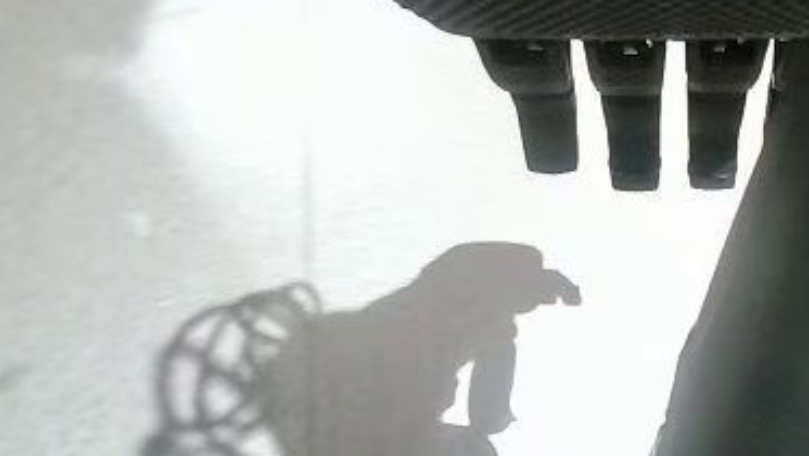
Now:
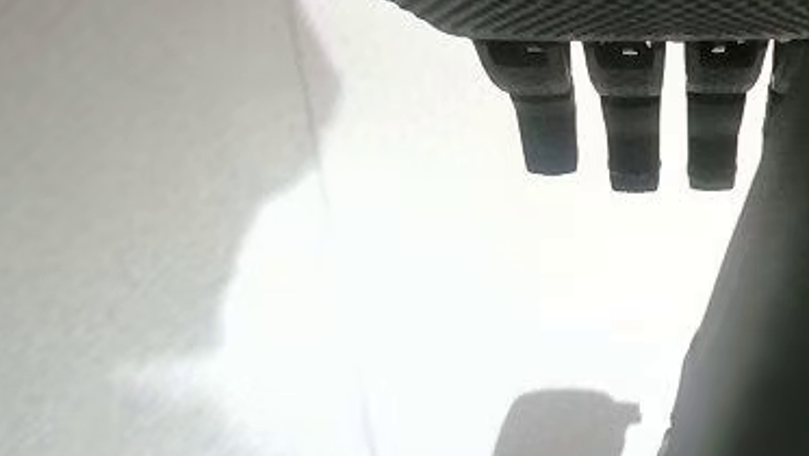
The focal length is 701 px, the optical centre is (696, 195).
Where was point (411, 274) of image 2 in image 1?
[373, 59]
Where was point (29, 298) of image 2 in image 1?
out of view
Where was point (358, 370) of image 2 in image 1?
[306, 136]
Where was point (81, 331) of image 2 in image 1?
[35, 25]
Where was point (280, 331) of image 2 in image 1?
[235, 78]
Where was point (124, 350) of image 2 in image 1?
[77, 56]
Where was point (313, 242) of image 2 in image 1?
out of view
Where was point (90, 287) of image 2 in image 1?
out of view
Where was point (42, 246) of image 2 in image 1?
out of view
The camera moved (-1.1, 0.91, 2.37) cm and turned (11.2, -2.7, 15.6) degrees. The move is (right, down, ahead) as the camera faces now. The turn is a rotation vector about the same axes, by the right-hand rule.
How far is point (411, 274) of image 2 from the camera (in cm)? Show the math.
In image 1: (373, 59)
Lens distortion: small
Without the rotation = (373, 59) rotated by (-11.2, 2.7, -15.6) degrees = (408, 282)
Shift in y = 282 - 274 = 8 px, too small to triangulate
Depth by eye ≈ 62.6 cm
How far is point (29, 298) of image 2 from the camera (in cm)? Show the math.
In image 1: out of view, so can't triangulate
Depth by eye ≈ 56.4 cm
